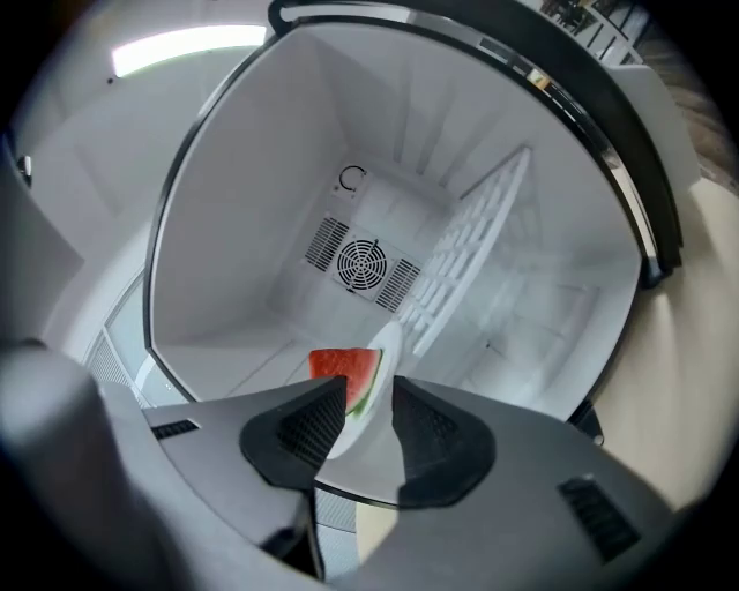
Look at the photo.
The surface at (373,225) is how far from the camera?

0.280 meters

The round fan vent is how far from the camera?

0.288 meters

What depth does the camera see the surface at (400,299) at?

0.298 meters

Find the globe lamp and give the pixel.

globe lamp not visible

